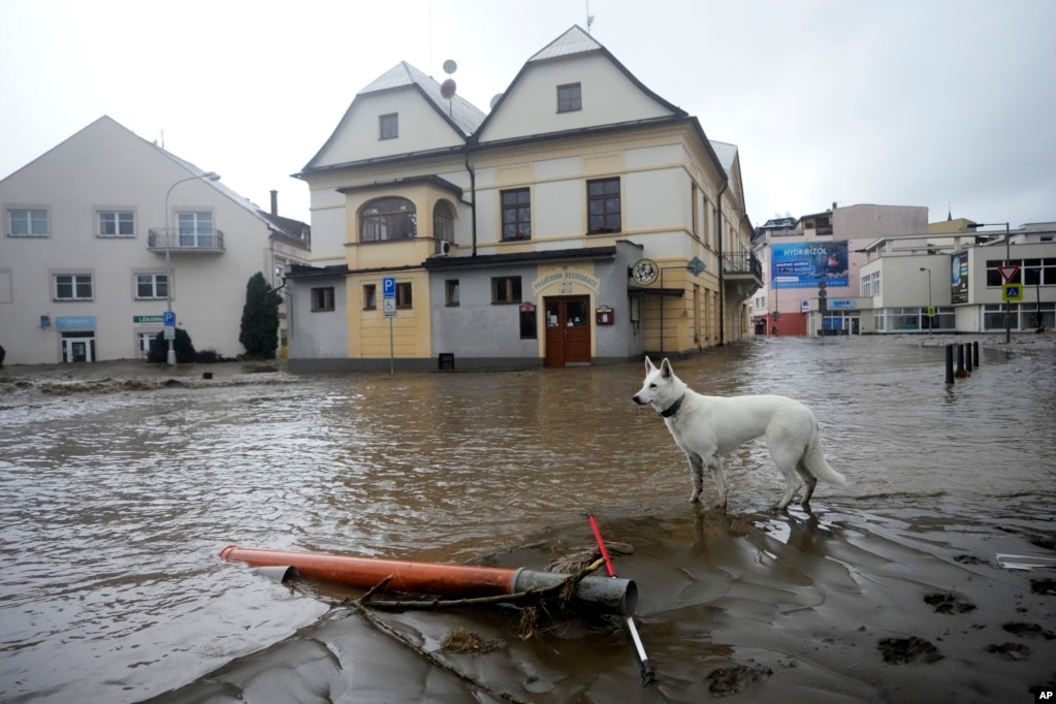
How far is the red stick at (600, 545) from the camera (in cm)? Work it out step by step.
Endpoints: (590, 514), (613, 576)
True span: about 36.8 cm
Span in pixels = sqrt((613 - 590)^2 + (576 - 514)^2) = 66 px
Focal length: about 680 px
Distance = focal length * true span / span in pixels = 680 * 36.8 / 66 = 379.2 cm
